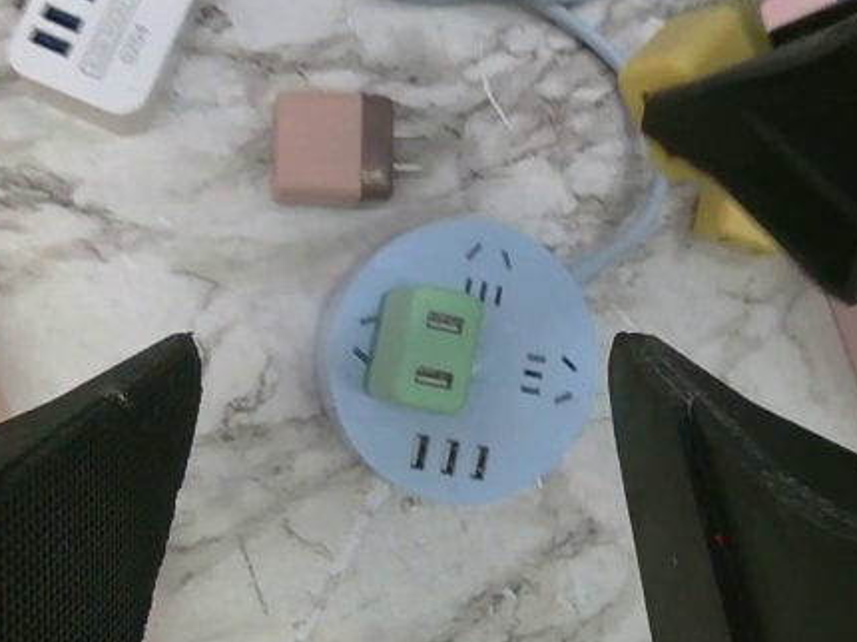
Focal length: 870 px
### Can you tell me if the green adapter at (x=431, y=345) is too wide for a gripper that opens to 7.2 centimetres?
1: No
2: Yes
1

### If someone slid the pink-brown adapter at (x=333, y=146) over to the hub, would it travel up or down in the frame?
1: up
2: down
2

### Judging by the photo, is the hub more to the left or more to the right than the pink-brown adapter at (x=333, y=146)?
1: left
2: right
2

